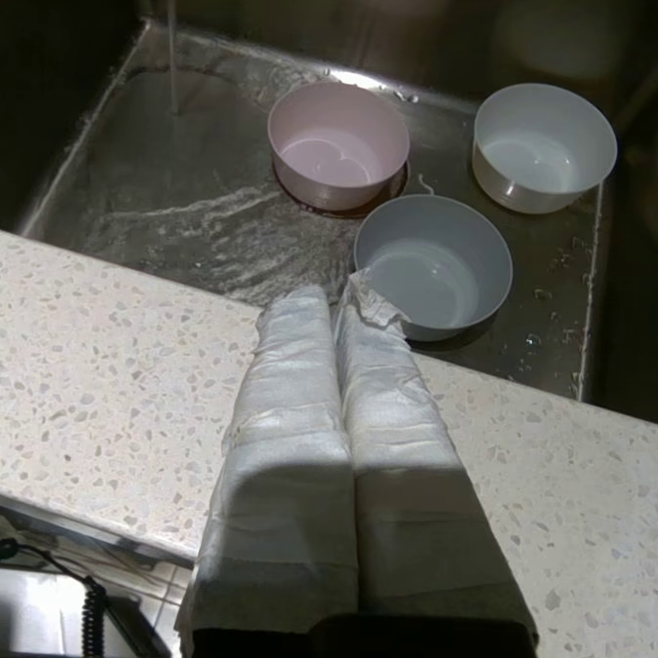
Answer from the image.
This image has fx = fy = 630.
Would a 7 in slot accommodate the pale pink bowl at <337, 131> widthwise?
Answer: yes
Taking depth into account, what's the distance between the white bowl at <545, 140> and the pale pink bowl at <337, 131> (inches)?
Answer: 7.2 in
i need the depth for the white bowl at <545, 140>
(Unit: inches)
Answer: 21.6 in
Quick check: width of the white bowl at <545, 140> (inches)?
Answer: 4.4 in
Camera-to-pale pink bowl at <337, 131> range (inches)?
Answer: 22.1 in
